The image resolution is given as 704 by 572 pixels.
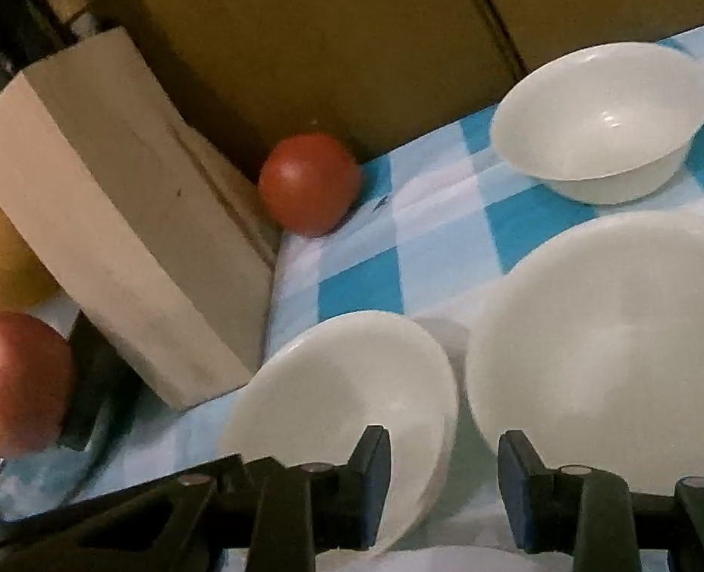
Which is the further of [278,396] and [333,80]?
[333,80]

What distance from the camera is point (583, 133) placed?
0.945 ft

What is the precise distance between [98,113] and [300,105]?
149 millimetres

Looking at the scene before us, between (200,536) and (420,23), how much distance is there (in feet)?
1.10

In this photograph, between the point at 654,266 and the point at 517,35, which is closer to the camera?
the point at 654,266

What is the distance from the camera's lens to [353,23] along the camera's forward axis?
0.34 metres

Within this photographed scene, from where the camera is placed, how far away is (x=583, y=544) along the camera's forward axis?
6.6 cm

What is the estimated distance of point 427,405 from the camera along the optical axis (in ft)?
0.71

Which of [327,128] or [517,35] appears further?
[327,128]

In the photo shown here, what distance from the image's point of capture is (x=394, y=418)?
23.7 centimetres

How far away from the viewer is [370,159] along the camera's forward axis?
41.1cm

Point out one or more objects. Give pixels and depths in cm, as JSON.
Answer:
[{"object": "block-side bowl", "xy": [344, 390], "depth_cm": 24.9}]

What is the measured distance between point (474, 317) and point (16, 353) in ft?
0.76

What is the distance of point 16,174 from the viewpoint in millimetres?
259

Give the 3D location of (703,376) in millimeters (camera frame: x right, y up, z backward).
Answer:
(126, -32, -175)

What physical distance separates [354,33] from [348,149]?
8.9 centimetres

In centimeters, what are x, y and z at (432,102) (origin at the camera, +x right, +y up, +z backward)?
(5.3, 12.8, -37.7)

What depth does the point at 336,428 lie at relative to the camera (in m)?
0.25
